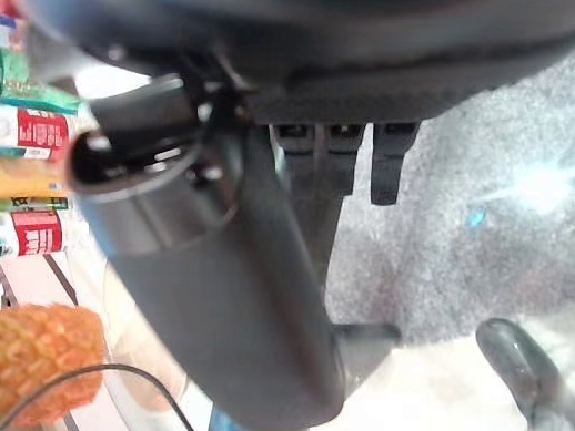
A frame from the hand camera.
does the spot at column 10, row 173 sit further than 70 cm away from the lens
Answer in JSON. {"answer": false}
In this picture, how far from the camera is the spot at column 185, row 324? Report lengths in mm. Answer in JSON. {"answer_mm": 57}
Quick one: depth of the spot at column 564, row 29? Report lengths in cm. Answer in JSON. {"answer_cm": 4.2}
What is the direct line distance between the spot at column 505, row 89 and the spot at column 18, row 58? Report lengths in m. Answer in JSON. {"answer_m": 0.583}
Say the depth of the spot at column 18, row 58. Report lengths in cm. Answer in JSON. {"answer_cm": 39.1}
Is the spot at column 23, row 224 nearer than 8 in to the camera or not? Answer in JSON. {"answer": false}
